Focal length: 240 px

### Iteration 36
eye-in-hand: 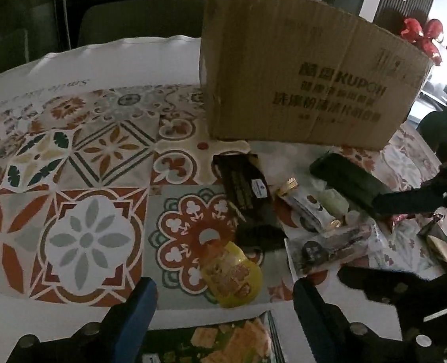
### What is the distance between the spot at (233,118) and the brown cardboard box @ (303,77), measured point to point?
7.4 cm.

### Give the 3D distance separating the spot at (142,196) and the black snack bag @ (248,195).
8.3 cm.

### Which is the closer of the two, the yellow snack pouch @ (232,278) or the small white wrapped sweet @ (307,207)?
The yellow snack pouch.


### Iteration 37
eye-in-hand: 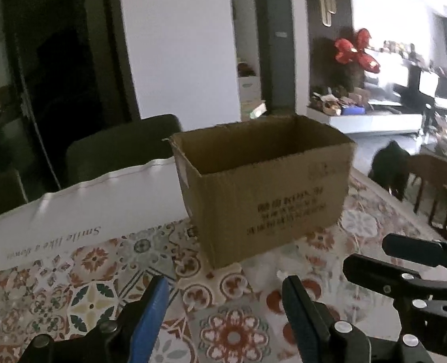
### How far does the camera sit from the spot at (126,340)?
6.5 cm.

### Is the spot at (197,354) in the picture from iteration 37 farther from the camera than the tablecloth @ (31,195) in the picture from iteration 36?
Yep.

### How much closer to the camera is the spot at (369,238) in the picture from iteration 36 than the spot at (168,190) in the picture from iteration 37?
36.2 cm.

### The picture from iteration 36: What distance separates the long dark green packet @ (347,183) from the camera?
20.5 cm.

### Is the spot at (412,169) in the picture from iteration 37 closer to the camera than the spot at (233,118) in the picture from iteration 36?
Nope.

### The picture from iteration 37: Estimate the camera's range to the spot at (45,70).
109.0 cm.

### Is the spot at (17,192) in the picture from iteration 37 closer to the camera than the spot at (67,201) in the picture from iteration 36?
Nope.

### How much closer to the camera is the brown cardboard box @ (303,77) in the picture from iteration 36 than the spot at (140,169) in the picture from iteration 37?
44.3 cm.

